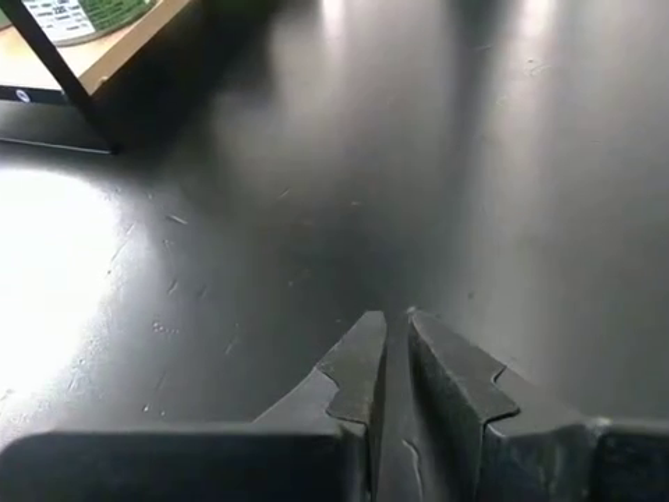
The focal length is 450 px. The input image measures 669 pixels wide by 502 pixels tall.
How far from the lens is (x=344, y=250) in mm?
200

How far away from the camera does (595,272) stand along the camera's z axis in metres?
0.170

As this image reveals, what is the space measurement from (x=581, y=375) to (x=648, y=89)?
172mm

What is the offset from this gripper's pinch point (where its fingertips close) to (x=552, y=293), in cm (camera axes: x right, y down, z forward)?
(6.7, -0.4, 5.9)

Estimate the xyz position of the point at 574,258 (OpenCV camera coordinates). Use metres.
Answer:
(0.097, 0.003, 0.176)

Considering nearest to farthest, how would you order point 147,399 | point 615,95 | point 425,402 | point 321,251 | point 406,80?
point 425,402, point 147,399, point 321,251, point 615,95, point 406,80

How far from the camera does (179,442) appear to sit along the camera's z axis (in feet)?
0.114

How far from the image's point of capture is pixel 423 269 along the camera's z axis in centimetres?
18.6

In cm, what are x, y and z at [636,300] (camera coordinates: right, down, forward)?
(11.2, 1.8, 16.0)

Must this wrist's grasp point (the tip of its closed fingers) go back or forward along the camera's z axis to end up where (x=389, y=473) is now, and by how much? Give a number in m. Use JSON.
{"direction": "forward", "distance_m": 0.032}

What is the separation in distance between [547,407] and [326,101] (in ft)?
0.792

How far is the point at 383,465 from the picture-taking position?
14.2 cm

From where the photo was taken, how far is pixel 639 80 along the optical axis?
235 mm

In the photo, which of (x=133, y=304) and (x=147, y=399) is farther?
(x=133, y=304)

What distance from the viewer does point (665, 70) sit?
23.6 centimetres

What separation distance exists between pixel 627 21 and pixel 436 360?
11.82 inches

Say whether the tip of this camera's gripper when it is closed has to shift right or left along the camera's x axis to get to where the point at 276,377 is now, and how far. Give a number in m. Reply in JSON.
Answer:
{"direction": "left", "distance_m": 0.038}

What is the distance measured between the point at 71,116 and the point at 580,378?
332 millimetres

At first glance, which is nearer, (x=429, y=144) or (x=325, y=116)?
(x=429, y=144)

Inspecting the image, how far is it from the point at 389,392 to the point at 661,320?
10.1cm

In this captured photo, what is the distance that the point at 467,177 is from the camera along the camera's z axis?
0.213 meters

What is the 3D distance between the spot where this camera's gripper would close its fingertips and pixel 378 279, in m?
0.079

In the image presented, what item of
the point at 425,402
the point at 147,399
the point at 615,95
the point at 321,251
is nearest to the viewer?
the point at 425,402

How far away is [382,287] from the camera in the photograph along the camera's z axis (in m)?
0.184

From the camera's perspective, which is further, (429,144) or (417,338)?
(429,144)

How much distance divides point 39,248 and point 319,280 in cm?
15.1

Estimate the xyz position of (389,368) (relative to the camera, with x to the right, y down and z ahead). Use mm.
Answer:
(20, 43, 162)
